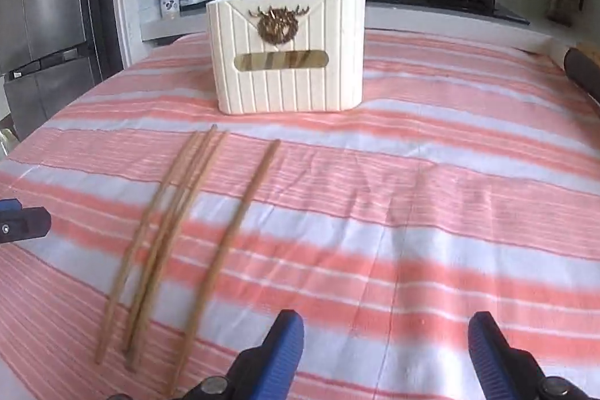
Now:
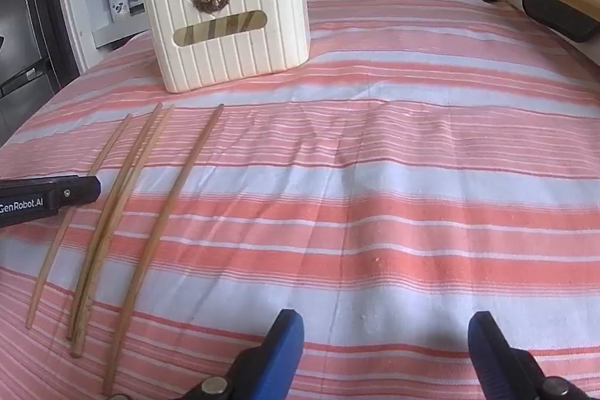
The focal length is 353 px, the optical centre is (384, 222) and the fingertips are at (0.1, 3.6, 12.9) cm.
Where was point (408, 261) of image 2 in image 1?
[447, 325]
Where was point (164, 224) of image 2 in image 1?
[224, 256]
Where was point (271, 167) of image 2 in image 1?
[328, 217]
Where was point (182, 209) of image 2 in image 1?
[241, 244]
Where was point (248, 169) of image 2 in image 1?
[306, 215]
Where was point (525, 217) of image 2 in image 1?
[546, 294]
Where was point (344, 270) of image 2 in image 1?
[392, 326]
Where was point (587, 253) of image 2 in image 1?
[593, 331]
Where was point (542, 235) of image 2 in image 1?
[559, 312]
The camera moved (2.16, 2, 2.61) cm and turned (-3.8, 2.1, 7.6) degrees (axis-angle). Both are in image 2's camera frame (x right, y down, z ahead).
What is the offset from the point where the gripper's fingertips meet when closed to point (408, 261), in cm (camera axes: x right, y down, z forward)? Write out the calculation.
In image 1: (447, 325)
Lens distortion: too large to triangulate
Depth by eye ≈ 15.0 cm
Right of the camera = (x - centre x) · depth / focal length = (408 - 384) · 15.0 / 353 = 1.0 cm
Down from the camera = (y - centre y) · depth / focal length = (261 - 222) · 15.0 / 353 = 1.7 cm
From the fingertips = (right, down, depth) - fingertips = (1.0, 1.7, 15.0) - (0.1, 3.6, 12.9) = (0.9, -1.9, 2.1) cm
Between the fingers? no
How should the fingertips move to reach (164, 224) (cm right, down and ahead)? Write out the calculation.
In image 1: (224, 256)
Lens distortion: too large to triangulate
Depth by eye ≈ 17.1 cm
Right of the camera ≈ -12.4 cm
Down from the camera ≈ 0.1 cm
From the fingertips = (right, down, depth) - fingertips = (-12.4, 0.1, 17.1) - (0.1, 3.6, 12.9) = (-12.5, -3.5, 4.2) cm
Between the fingers? no
